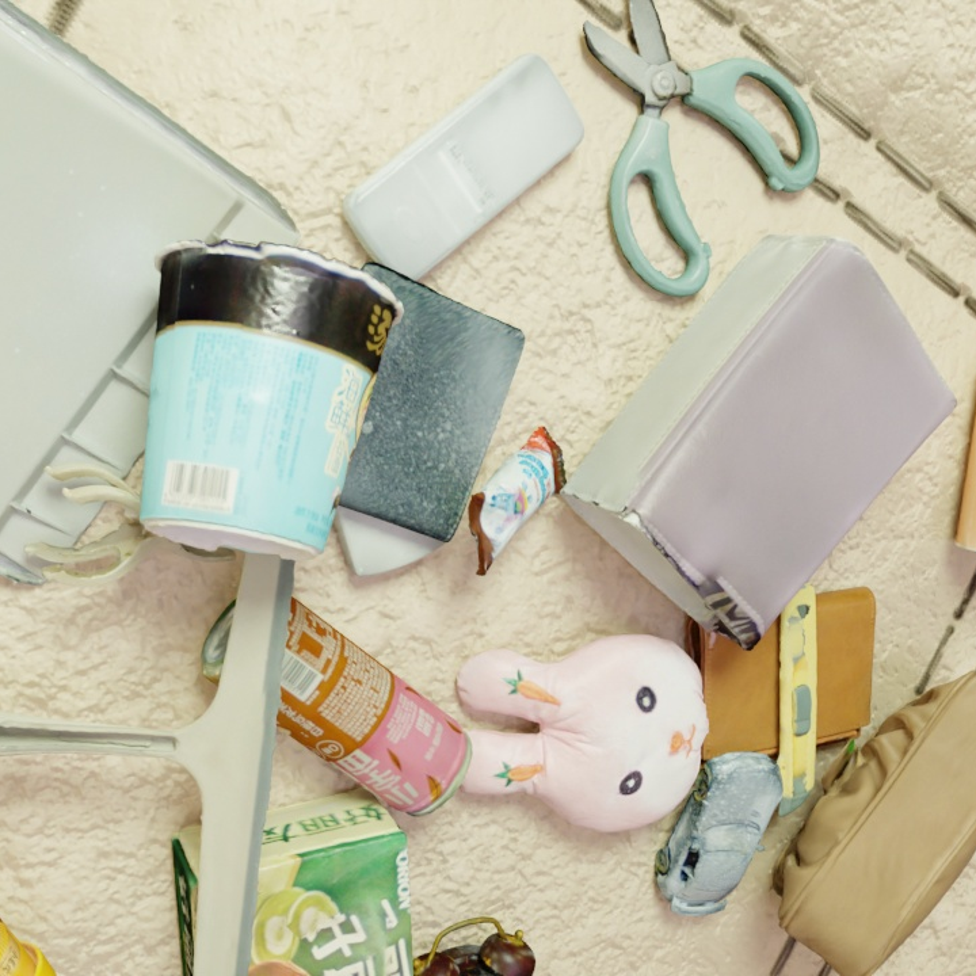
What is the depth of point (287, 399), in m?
0.491
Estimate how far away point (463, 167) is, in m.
0.629
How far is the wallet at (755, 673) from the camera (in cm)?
78.7
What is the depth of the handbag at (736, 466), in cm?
70.4
